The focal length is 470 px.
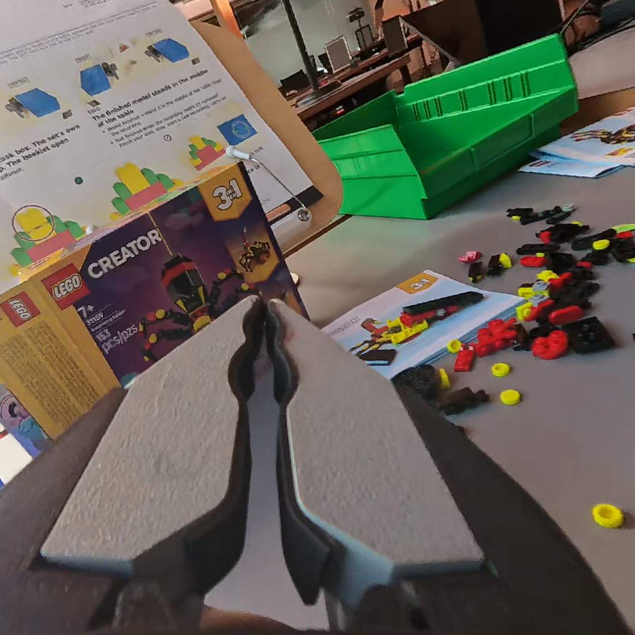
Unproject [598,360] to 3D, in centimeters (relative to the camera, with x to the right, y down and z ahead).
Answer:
(13.2, 2.2, 24.0)

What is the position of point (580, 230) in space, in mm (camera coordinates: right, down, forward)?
(178, -58, 351)

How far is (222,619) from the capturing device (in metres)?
0.176

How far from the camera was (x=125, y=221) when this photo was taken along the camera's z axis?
0.282 meters

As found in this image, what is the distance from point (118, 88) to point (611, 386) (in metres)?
0.424

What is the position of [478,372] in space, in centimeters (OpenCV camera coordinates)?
(8.4, 3.2, 26.2)

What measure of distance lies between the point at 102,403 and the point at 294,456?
0.040 m

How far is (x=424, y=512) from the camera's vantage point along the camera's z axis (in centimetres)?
7.1

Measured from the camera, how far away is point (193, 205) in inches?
11.74

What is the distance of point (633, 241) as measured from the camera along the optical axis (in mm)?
323

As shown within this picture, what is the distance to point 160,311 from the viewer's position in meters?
0.293

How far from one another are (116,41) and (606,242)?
428 mm

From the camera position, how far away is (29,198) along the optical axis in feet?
1.138

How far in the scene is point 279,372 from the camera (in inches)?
4.26

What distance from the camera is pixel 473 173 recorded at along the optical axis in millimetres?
500
